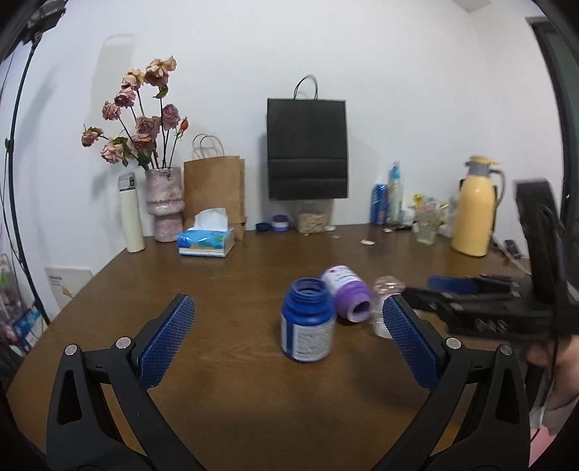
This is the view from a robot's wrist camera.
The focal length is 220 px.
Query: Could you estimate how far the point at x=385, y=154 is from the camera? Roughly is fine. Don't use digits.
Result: eighty-one centimetres
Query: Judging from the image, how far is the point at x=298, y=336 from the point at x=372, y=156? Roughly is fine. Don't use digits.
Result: seventy-eight centimetres
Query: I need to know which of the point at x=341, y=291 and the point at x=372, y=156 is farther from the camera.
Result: the point at x=372, y=156
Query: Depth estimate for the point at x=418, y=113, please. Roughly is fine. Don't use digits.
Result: seventy-eight centimetres
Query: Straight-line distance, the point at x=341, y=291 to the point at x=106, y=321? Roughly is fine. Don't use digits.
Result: thirty-nine centimetres
